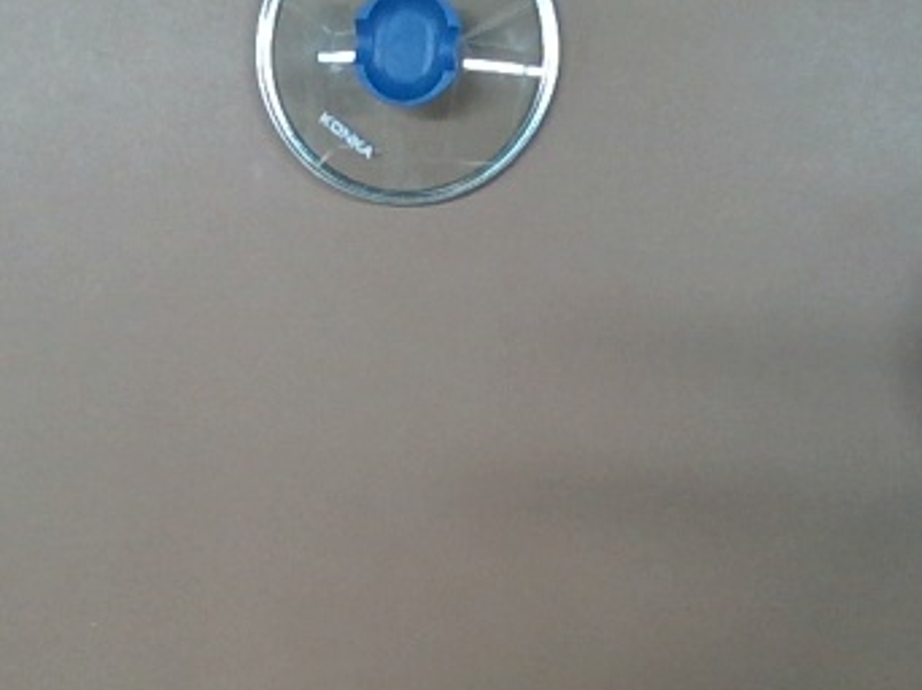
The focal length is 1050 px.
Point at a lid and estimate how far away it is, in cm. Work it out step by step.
Pixel: (405, 49)
Endpoints: (257, 49), (556, 49)
Size in the image = 556 - 257 = 299 px
Physical size: about 17.1 cm
Depth = focal length * physical size / size in the image = 1050 * 17.1 / 299 = 60.1 cm
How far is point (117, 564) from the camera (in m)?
0.674
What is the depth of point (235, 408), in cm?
64.9
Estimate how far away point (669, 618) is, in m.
0.667
